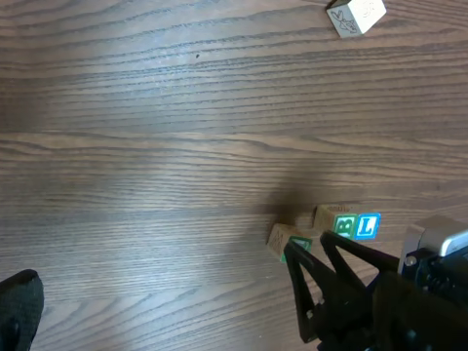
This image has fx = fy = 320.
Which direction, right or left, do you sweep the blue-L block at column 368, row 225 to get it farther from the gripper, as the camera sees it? right
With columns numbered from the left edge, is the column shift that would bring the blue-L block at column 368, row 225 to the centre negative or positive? negative
